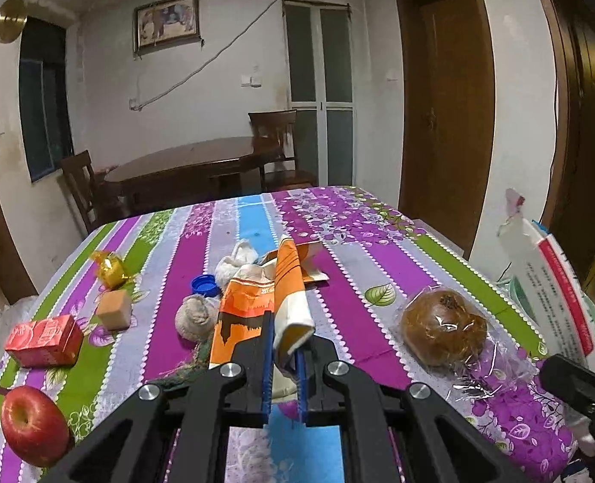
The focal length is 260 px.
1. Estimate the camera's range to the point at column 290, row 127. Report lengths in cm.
226.6 cm
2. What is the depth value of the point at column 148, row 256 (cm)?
42.7 cm
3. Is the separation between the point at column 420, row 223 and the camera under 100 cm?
No
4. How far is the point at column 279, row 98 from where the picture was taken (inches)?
84.5 in
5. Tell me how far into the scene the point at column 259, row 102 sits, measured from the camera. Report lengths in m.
2.113 m
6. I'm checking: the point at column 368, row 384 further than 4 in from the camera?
No
